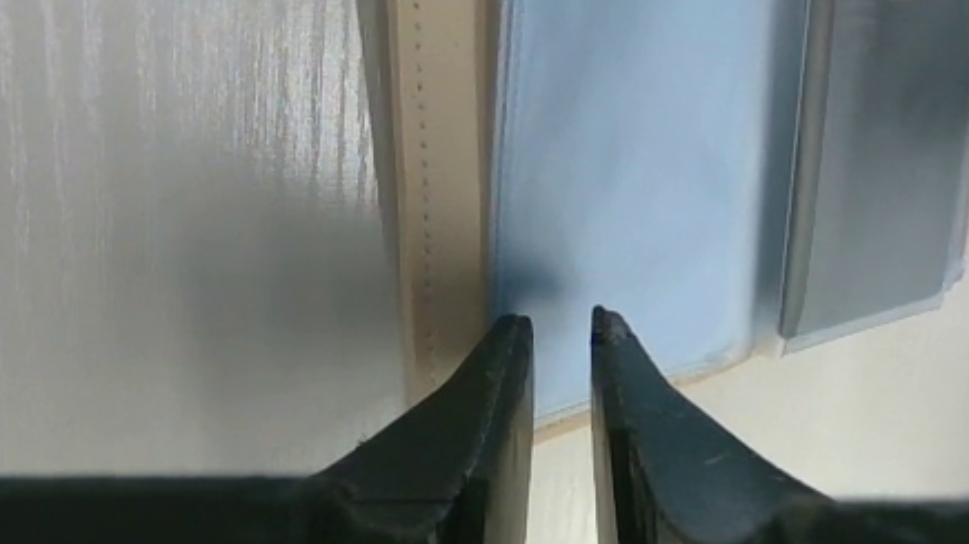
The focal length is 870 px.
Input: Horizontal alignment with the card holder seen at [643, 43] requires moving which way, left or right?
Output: right
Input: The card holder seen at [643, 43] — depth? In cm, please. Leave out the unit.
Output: 14.7
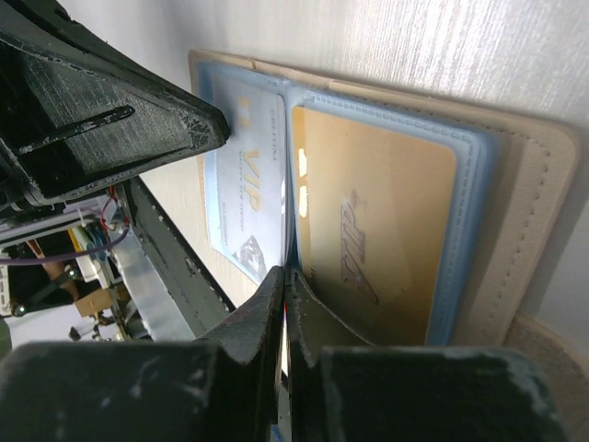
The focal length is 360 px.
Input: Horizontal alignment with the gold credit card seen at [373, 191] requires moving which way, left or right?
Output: right
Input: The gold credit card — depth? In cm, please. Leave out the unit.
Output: 9.2
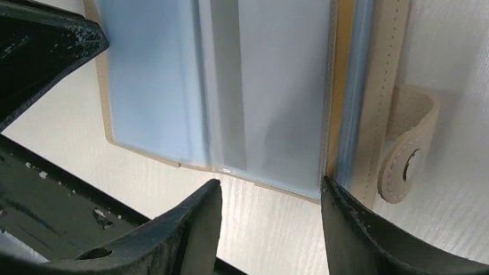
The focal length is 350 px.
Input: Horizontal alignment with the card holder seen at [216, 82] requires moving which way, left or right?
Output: left
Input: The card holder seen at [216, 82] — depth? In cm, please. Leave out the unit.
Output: 15.8
